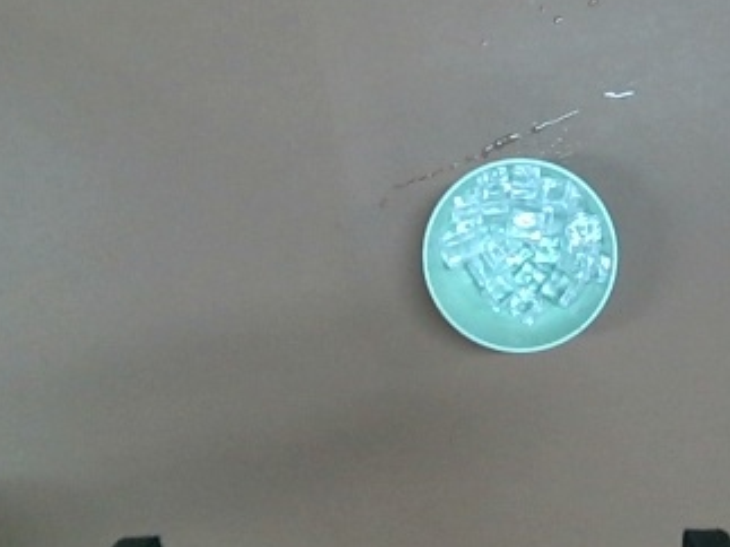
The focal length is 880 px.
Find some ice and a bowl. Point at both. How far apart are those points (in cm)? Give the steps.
Ice: at (523, 247), depth ≈ 62.4 cm
Bowl: at (446, 290), depth ≈ 61.9 cm
Offset in the image plane ≈ 6.2 cm
Depth offset = 62.4 − 61.9 = 0.5 cm
Straight-line distance = √(offset in the image plane² + depth offset²) = √(6.2² + 0.5²) = 6.2 cm
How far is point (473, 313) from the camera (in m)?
0.62
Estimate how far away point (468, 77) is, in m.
0.65
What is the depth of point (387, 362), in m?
0.66
